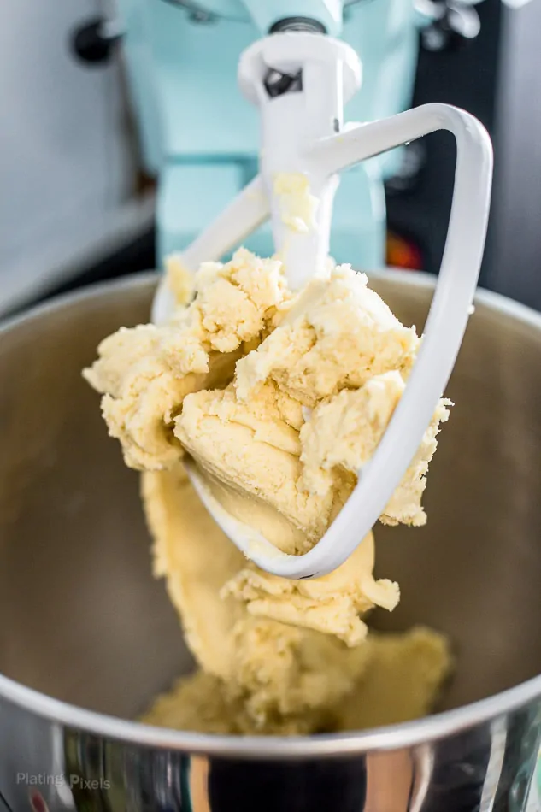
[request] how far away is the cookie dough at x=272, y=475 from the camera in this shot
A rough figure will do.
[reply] 37 cm
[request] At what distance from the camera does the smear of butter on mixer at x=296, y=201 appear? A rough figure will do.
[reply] 39 cm
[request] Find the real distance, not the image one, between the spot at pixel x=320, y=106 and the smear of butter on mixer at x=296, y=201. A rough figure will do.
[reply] 3 cm
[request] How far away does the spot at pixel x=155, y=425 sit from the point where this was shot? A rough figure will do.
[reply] 40 cm
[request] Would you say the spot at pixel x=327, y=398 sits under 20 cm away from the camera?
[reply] No
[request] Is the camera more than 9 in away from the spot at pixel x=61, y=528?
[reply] Yes
